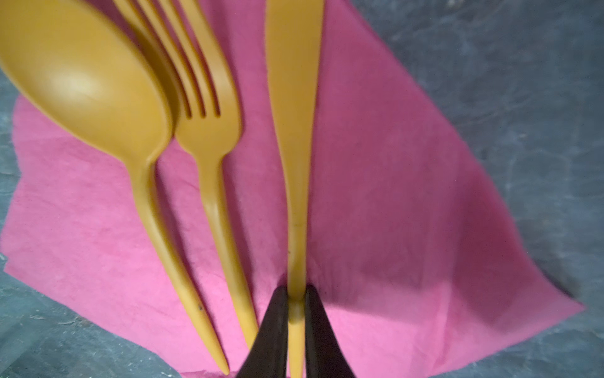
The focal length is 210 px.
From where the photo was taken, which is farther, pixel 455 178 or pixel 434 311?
pixel 434 311

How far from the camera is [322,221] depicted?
0.08m

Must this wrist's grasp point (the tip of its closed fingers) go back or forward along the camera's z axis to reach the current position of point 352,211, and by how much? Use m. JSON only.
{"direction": "back", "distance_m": 0.022}

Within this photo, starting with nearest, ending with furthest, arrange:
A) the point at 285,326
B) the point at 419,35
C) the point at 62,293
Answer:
the point at 419,35, the point at 285,326, the point at 62,293

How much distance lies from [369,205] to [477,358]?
0.299 ft

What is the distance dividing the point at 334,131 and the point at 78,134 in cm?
8.2

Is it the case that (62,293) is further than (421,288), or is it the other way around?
(62,293)

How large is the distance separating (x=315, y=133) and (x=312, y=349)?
0.06 metres

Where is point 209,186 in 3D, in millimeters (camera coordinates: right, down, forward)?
(-30, 2, 72)

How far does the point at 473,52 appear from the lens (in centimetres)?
5.3

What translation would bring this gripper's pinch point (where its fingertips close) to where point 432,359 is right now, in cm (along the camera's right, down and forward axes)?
(6.5, 2.8, 0.4)

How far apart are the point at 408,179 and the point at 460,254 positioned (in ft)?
0.12

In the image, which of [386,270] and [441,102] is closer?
[441,102]

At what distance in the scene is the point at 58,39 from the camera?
55mm

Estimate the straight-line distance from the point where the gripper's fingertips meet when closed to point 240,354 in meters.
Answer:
0.06

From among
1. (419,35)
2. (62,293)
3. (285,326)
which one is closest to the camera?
(419,35)

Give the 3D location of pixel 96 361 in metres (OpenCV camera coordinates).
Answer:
(-0.153, 0.129, 0.162)

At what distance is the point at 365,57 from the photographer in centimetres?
5.4

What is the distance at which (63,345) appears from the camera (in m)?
0.16

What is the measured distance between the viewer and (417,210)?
6.9cm

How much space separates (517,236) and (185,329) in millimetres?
157

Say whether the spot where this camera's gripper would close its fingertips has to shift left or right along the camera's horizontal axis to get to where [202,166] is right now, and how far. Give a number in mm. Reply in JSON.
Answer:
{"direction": "left", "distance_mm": 30}

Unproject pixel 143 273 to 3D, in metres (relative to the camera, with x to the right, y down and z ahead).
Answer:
(-0.075, 0.042, 0.103)

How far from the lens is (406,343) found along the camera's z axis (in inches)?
3.80

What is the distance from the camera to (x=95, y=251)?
10.1 centimetres

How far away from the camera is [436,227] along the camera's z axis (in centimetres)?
7.1

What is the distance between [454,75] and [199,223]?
0.10m
